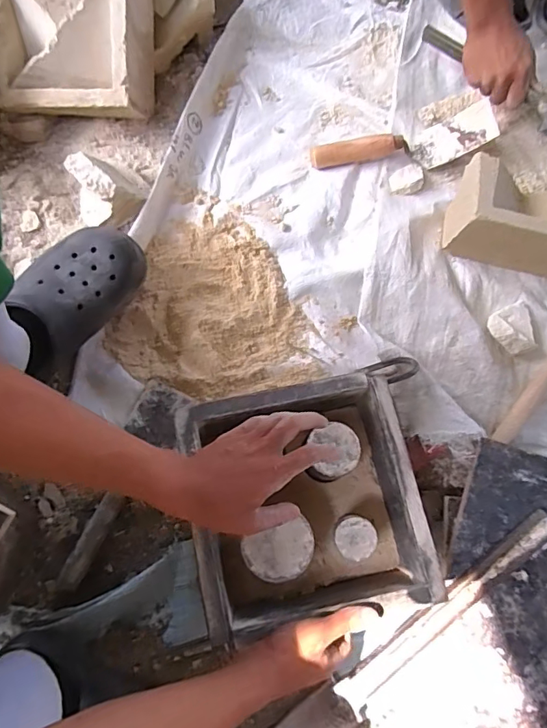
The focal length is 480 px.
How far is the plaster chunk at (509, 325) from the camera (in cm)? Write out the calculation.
Opposite edges: (503, 307), (522, 354)
True size ~ 7.1 cm
Apparent size = sqrt((522 - 503)**2 + (354 - 307)**2) = 51 px
Distance from the camera = focal length * true size / apparent size = 480 * 7.1 / 51 = 66.8 cm
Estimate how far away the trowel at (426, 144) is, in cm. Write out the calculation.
Opposite edges: (315, 169), (495, 119)
True size ~ 27.8 cm
Apparent size = sqrt((495 - 315)**2 + (169 - 119)**2) = 187 px
Distance from the camera = focal length * true size / apparent size = 480 * 27.8 / 187 = 71.4 cm
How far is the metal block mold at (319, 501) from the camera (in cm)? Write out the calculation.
Opposite edges: (293, 385), (332, 611)
True size ~ 26.1 cm
Apparent size = sqrt((332 - 293)**2 + (611 - 385)**2) = 229 px
Distance from the camera = focal length * true size / apparent size = 480 * 26.1 / 229 = 54.7 cm
